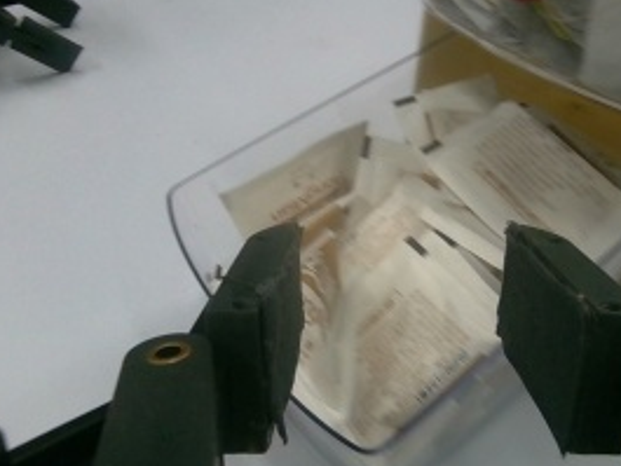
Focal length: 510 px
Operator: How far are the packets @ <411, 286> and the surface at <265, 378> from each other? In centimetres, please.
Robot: 9.9 cm
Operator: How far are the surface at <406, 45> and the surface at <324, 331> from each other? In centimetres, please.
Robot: 30.5 cm
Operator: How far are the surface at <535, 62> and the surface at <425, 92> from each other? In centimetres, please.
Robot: 6.7 cm
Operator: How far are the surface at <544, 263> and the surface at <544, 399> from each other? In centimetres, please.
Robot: 2.2 cm
